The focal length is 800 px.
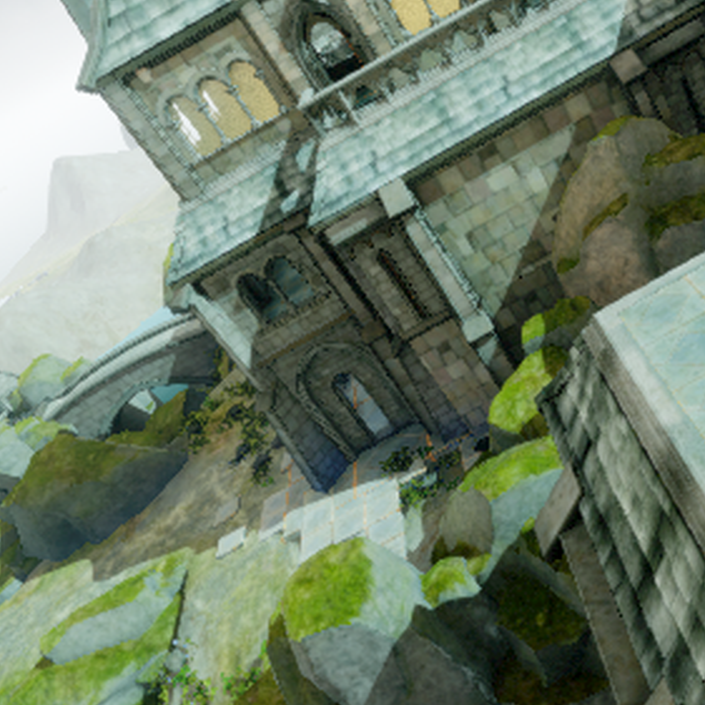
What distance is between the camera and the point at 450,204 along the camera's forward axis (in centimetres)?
2163

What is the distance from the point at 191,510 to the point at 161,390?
53.8 meters

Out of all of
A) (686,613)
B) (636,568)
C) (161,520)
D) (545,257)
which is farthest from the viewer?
(161,520)

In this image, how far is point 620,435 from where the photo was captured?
885cm

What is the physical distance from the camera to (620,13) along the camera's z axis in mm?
19330

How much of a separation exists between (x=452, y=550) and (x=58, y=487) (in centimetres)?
2304

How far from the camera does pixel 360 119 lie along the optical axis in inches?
845

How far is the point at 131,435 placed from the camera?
39691 millimetres

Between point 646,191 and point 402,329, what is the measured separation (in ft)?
27.2

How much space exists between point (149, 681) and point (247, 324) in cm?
1099

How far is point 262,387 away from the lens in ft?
86.7

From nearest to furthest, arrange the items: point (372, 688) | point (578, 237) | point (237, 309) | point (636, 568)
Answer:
point (636, 568) → point (372, 688) → point (578, 237) → point (237, 309)

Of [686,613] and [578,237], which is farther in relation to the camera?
[578,237]

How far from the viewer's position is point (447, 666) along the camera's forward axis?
50.3 ft

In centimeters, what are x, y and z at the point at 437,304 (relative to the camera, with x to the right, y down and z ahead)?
(257, -143, 2313)

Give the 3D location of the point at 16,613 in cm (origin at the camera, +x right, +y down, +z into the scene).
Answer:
(-1224, 975, 3521)

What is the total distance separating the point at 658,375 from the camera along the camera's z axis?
8.31 metres

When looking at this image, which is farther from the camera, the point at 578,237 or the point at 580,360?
the point at 578,237

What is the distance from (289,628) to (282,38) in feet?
50.8

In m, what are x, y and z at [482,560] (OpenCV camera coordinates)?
(2.70, 4.11, 16.19)

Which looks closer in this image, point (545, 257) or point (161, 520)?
point (545, 257)

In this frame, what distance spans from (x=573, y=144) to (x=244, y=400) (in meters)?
21.4

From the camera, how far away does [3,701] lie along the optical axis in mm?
29601
